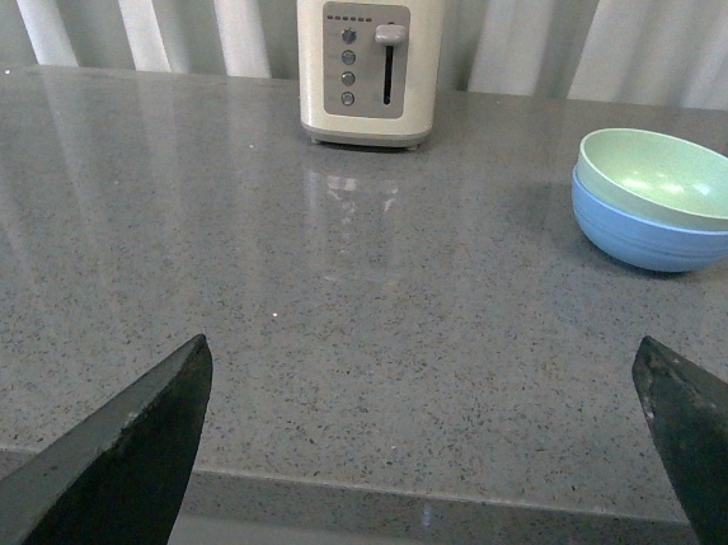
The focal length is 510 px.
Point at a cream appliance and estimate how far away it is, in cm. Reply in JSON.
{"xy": [369, 8], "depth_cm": 48.0}
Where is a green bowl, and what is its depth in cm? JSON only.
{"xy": [674, 182], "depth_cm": 43.4}
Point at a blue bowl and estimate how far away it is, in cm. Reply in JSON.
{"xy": [643, 243], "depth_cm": 36.1}
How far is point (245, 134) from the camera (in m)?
0.624
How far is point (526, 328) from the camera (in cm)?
32.9
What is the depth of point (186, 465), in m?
0.089
